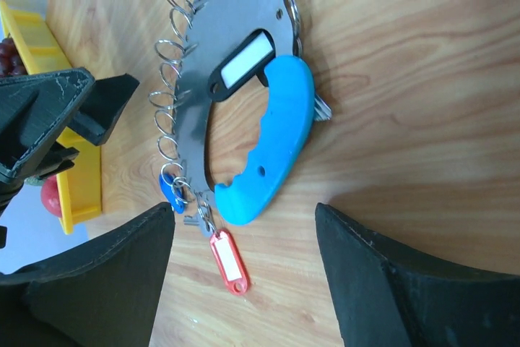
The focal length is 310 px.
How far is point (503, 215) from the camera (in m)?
0.096
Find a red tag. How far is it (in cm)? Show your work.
Pixel: (224, 249)
Edges: (217, 232), (241, 294)
Span in pixels = √((241 − 217)² + (294 − 232)²) = 66 px
Physical span ≈ 4.7 cm
Distance from the camera = focal length × physical span ÷ span in pixels = 310 × 4.7 ÷ 66 = 22.1 cm
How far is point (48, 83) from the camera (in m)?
0.198
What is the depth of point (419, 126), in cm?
10.9
